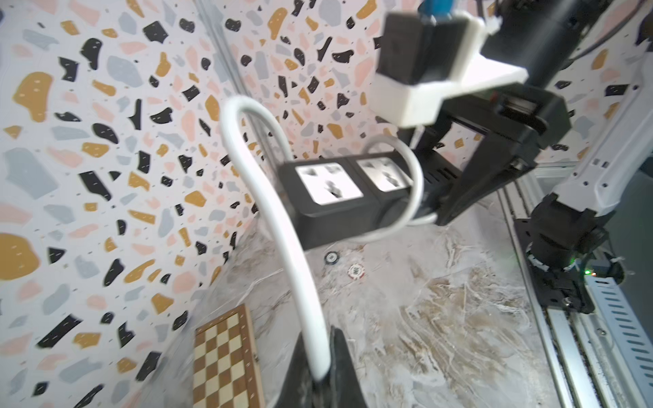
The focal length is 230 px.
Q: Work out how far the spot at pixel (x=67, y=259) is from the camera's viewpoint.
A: Looks like 40.0 cm.
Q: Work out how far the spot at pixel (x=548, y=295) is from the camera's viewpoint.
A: Looks like 41.0 cm.
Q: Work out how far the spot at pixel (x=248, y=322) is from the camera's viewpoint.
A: Looks like 50.4 cm.
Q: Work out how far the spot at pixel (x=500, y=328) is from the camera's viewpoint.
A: Looks like 40.2 cm.
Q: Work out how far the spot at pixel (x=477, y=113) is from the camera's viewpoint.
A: Looks like 15.7 cm.
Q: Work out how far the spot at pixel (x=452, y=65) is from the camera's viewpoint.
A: Looks like 11.4 cm.
